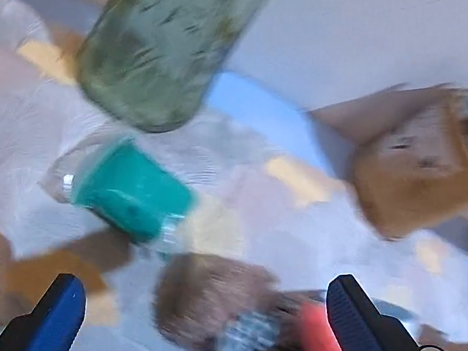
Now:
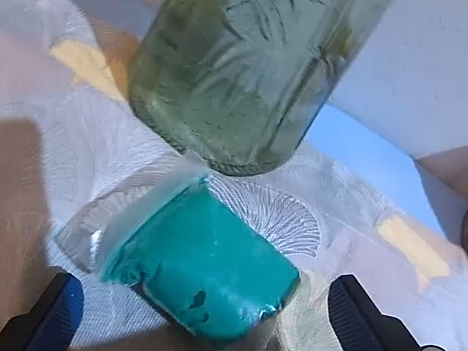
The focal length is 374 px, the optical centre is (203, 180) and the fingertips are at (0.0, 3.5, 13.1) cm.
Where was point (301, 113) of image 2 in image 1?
[200, 81]
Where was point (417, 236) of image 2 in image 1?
[299, 171]
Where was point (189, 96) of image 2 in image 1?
[121, 80]
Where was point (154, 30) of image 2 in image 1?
[94, 34]
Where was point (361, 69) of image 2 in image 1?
[251, 45]
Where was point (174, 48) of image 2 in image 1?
[109, 49]
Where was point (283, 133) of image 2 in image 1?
[188, 99]
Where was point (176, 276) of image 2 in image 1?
[116, 199]
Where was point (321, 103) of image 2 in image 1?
[215, 73]
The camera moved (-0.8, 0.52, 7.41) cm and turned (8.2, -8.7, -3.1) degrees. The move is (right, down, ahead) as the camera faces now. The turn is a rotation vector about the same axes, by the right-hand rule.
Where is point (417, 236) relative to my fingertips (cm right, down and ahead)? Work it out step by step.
Match in image 1: (299, 171)
Lens distortion: too large to triangulate
Estimated depth ≈ 18.7 cm
Right of the camera ≈ 12.3 cm
Down from the camera ≈ 3.2 cm
From the fingertips = (right, down, depth) − fingertips = (12.3, 3.2, 18.7) − (0.0, 3.5, 13.1) = (12.3, -0.3, 5.6) cm
If I closed now, would that point be between the fingertips? no
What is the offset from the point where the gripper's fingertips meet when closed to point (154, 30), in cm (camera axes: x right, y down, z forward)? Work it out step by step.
Match in image 1: (94, 34)
Lens distortion: too large to triangulate
Estimated depth ≈ 14.8 cm
Right of the camera ≈ -2.1 cm
Down from the camera ≈ -6.3 cm
From the fingertips = (right, down, depth) − fingertips = (-2.1, -6.3, 14.8) − (0.0, 3.5, 13.1) = (-2.1, -9.8, 1.7) cm
If I closed now, would that point be between the fingertips? no
